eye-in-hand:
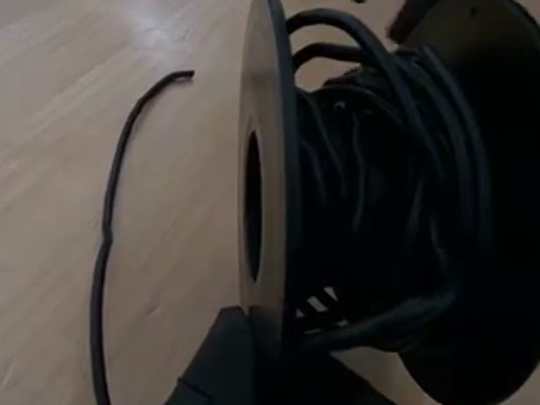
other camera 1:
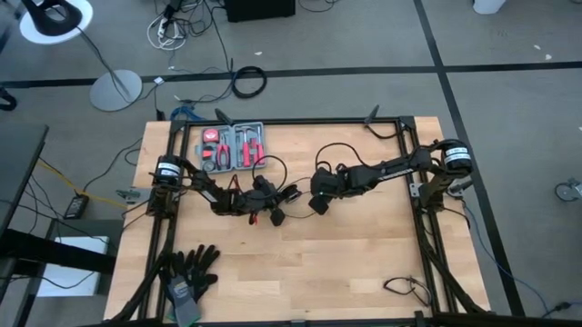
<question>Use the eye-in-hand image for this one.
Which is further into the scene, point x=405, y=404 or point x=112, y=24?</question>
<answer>Point x=112, y=24</answer>
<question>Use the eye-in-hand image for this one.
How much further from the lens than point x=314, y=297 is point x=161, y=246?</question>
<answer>Approx. 3.9cm</answer>
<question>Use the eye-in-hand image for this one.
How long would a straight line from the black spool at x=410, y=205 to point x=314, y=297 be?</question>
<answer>Approx. 2.2cm</answer>
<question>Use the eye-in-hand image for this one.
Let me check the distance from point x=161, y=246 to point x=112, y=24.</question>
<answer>Approx. 12.0cm</answer>
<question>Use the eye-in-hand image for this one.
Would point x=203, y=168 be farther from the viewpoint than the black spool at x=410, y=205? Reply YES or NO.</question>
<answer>YES</answer>
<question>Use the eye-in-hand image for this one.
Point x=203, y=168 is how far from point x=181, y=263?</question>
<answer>Approx. 3.7cm</answer>
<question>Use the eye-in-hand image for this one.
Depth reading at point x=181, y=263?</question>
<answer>Approx. 13.2cm</answer>
